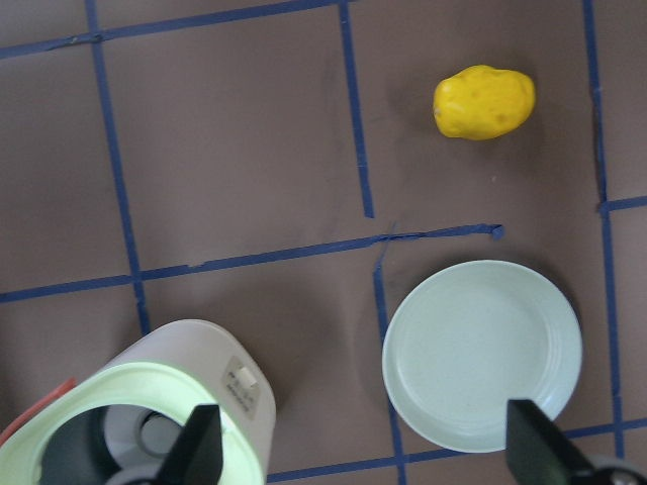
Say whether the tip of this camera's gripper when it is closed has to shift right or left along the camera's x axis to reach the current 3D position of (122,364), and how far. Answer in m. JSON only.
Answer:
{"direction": "left", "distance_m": 0.156}

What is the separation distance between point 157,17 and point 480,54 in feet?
1.024

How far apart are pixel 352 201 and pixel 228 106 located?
0.152 meters

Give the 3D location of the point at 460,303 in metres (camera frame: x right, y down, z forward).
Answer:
(0.131, 0.064, 0.468)

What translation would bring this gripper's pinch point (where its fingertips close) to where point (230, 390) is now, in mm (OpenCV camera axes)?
(-92, 64, 224)

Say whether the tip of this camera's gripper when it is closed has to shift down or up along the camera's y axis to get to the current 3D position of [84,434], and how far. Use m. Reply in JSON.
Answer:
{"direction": "down", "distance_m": 0.101}

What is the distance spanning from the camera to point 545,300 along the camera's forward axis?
461mm

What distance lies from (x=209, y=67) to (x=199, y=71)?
0.011 m

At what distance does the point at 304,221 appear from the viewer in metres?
0.469

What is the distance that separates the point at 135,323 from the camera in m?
0.479

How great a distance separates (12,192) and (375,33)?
391 mm

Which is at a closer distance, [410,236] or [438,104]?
[438,104]

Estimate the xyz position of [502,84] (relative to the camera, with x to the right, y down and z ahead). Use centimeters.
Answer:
(15.1, -13.5, 40.6)

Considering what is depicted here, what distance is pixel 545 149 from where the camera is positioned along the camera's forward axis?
1.516ft

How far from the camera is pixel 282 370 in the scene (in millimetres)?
485

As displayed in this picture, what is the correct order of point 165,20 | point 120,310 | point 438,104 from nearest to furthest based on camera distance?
point 438,104 < point 165,20 < point 120,310

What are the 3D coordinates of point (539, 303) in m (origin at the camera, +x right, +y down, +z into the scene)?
(0.208, 0.064, 0.463)

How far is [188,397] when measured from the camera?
329 mm

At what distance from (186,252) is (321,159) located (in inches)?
6.51

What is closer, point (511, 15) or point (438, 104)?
point (438, 104)

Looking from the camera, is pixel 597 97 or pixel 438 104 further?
pixel 597 97

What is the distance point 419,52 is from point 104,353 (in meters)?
0.438

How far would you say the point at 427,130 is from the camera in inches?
18.05

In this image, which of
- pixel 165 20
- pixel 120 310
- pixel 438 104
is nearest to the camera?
pixel 438 104

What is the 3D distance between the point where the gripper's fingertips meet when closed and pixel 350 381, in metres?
0.340

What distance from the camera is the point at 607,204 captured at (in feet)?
1.537

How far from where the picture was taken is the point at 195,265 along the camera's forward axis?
18.63 inches
